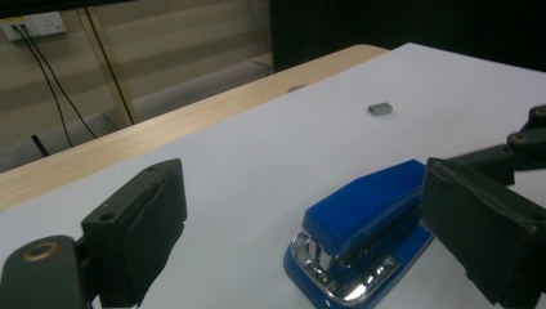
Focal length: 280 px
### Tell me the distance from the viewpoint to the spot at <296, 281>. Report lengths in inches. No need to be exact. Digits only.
7

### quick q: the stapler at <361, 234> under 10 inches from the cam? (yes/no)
Yes

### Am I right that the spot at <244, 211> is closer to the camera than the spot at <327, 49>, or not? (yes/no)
Yes

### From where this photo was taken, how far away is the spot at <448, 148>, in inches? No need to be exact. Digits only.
10

